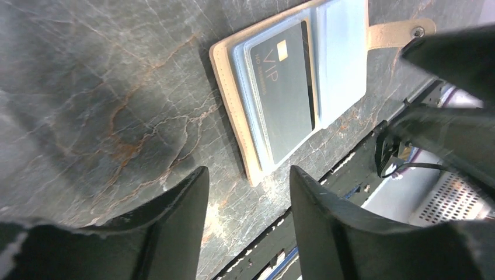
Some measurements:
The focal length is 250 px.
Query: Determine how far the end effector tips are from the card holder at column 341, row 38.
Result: Roughly 128 millimetres
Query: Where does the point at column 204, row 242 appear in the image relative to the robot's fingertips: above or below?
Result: Below
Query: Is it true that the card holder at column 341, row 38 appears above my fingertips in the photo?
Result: Yes
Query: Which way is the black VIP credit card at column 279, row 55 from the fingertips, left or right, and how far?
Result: 19 millimetres to the right
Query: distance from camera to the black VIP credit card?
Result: Roughly 154 millimetres
